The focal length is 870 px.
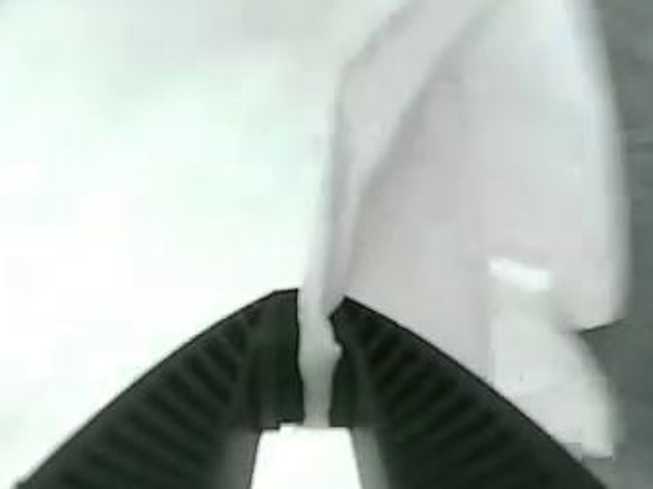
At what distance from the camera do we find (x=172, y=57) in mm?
217

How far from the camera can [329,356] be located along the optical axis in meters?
0.122

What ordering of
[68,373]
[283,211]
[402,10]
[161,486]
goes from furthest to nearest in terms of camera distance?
[68,373]
[283,211]
[402,10]
[161,486]

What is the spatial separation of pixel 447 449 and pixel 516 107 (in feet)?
0.378

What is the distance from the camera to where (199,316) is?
0.233m

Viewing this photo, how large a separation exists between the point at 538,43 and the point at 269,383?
111 millimetres

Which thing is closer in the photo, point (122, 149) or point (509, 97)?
point (509, 97)

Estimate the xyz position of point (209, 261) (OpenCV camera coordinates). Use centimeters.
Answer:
(-3.0, 0.4, 22.8)

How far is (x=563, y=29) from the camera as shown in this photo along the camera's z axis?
0.193 m

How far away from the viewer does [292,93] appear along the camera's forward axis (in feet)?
0.690

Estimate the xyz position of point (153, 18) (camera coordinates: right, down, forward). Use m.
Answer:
(-0.043, -0.056, 0.215)

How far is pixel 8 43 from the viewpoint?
0.229 meters

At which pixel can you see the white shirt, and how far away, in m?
(95,184), 0.231 m

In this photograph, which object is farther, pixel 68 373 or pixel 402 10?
pixel 68 373

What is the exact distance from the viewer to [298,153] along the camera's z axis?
0.215 meters

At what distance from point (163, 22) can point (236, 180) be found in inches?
1.71

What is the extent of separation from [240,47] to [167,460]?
135 mm

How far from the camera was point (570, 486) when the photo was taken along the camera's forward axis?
90 mm
